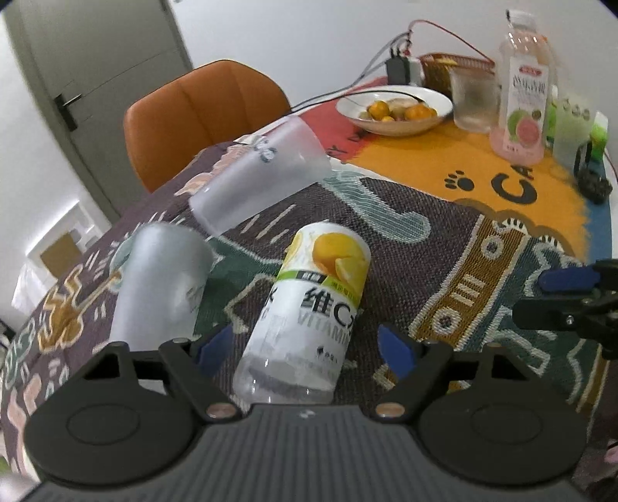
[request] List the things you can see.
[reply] Cups, lemon-labelled container, drink bottle, bowl of fruit, patterned tablecloth, orange chair, door, grippers
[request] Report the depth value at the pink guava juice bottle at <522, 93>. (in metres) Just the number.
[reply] 0.235
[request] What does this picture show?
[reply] It shows a black gripper with blue pads in front of a lemon-labelled container on a table with a patterned cloth.
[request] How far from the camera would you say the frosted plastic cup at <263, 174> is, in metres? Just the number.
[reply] 0.283
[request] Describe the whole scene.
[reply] A table with a colourful patterned cloth holds a lemon-labelled container, frosted plastic cups, a bowl of fruit and a bottle of pink drink. A black gripper with blue pads reaches in from the bottom, and part of another one shows at the right. An orange chair and a grey door are in the background.
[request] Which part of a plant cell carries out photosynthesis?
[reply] The chloroplast
